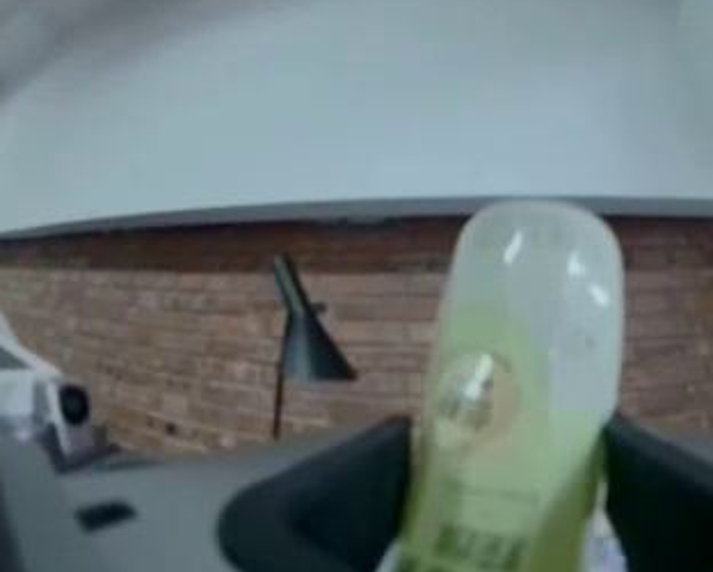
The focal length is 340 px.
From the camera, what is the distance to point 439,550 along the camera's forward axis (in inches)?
3.50

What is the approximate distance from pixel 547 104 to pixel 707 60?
1.682 feet

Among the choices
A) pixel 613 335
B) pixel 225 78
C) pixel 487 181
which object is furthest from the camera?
pixel 225 78

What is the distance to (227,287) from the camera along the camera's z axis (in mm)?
1021

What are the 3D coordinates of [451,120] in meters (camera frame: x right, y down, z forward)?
(0.203, -0.393, 0.741)

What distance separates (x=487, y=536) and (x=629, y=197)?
0.75 metres

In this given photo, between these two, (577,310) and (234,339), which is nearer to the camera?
(577,310)

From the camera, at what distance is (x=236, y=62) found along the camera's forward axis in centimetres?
110.7

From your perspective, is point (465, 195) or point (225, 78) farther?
point (225, 78)

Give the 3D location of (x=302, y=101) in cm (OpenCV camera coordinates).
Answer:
(-17.4, -49.5, 92.4)

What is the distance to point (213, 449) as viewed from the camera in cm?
92.2

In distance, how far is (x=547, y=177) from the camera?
2.038 feet

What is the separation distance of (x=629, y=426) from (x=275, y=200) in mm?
859

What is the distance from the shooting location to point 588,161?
0.59m

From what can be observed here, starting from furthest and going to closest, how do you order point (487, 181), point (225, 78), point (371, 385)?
point (225, 78)
point (371, 385)
point (487, 181)

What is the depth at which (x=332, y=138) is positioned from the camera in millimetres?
846

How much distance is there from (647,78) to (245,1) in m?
1.58

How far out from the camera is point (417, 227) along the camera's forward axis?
0.85 meters

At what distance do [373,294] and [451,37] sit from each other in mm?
747

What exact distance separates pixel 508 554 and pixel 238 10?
5.793 feet

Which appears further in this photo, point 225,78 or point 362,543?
point 225,78

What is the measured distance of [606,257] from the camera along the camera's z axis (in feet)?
0.29

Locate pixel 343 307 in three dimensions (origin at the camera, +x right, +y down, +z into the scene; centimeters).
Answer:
(-3.1, 5.2, 87.2)
